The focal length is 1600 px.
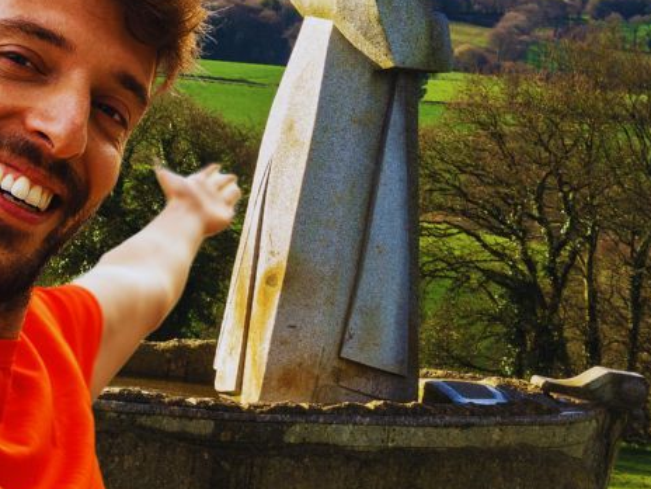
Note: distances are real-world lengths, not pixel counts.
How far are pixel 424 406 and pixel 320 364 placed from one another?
95 centimetres

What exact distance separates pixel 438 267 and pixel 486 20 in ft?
106

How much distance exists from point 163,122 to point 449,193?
6418mm

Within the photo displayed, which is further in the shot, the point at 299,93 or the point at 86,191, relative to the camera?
the point at 299,93

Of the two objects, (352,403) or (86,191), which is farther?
(352,403)

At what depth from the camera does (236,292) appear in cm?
1369

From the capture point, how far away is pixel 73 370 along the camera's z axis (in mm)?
2630

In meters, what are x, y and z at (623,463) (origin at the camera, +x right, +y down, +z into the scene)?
(5.41, 3.94, 29.29)

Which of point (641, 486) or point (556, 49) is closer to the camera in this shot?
point (641, 486)

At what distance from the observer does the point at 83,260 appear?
3116cm

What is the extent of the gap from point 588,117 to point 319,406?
23387 millimetres

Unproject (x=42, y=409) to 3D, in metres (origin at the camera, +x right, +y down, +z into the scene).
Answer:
(-0.41, 0.24, 2.35)

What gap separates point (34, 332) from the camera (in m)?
2.65

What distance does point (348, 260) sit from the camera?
43.4ft

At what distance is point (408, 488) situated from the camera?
12.7m

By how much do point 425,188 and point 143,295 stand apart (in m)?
31.6

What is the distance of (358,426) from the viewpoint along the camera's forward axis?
12428mm

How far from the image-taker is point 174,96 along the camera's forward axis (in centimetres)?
3114

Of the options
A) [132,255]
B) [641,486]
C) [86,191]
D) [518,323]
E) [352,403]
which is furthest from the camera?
[518,323]

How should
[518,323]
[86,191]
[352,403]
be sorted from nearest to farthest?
[86,191]
[352,403]
[518,323]

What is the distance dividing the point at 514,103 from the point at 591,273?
4.08 metres

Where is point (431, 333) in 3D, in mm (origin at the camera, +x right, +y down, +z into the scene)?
(2269, 1894, 34356)

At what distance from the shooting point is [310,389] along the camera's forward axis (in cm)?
1325
